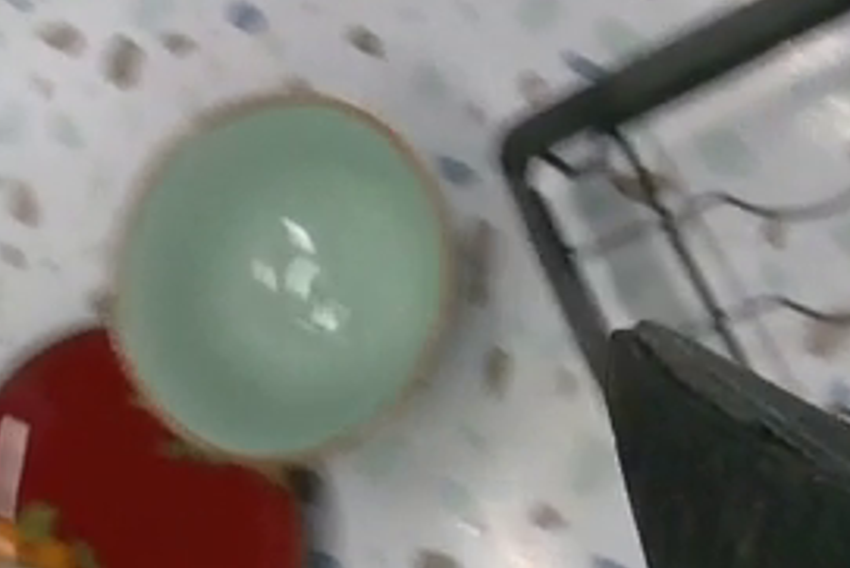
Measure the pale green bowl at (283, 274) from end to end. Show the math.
Real size ≈ 11.8 cm
Edge pixels: (246, 457), (318, 97)
Size in the image = √((318 − 246)² + (457 − 97)²) = 367 px
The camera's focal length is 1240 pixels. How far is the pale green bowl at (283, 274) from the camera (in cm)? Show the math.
Depth = focal length × real size ÷ size in the image = 1240 × 11.8 ÷ 367 = 39.9 cm
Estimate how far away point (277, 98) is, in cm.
40.9
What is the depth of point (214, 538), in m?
0.451
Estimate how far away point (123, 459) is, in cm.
47.4
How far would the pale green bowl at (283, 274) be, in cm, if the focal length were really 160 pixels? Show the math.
Depth = focal length × real size ÷ size in the image = 160 × 11.8 ÷ 367 = 5.1 cm
